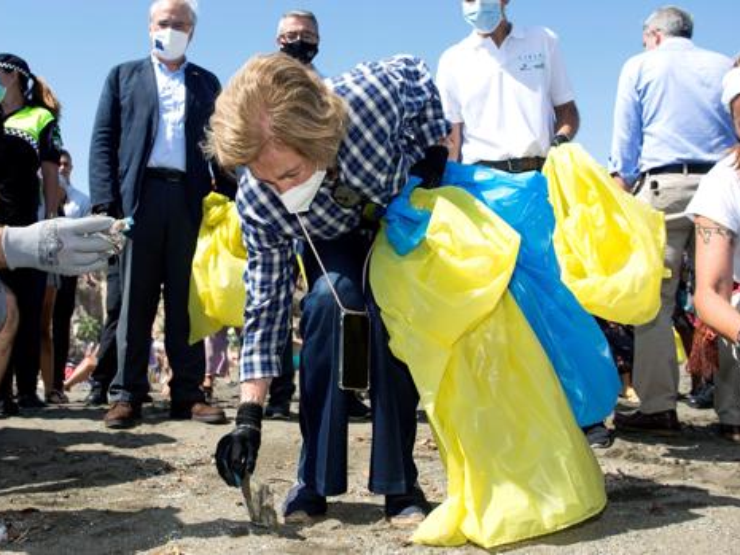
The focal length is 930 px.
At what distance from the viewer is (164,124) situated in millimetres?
4344

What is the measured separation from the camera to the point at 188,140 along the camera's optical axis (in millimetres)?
4359

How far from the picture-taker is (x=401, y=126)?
2.64 m

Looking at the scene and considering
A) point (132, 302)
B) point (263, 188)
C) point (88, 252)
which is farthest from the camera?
point (132, 302)

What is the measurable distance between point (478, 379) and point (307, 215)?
2.10 ft

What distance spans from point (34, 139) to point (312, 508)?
2852 millimetres

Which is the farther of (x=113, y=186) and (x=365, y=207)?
(x=113, y=186)

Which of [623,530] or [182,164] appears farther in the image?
[182,164]

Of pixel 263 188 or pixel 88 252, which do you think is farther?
pixel 263 188

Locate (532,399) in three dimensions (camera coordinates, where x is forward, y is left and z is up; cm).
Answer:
(242, -42, -32)

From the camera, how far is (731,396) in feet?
12.2

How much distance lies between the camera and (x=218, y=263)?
417 cm

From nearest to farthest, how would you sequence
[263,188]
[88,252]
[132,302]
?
[88,252]
[263,188]
[132,302]

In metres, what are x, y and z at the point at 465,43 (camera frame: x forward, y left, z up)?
(4.32, -0.44, 1.09)

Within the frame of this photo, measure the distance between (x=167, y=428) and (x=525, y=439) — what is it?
215 cm

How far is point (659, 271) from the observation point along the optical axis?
2.77 m

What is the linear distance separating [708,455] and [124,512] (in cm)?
207

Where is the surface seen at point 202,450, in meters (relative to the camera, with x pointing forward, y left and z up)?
(3.64, 0.66, -0.68)

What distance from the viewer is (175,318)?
4.34 m

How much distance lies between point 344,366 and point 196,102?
240 cm

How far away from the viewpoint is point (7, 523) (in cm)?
264

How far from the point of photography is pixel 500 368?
244 centimetres

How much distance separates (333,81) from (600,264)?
98cm
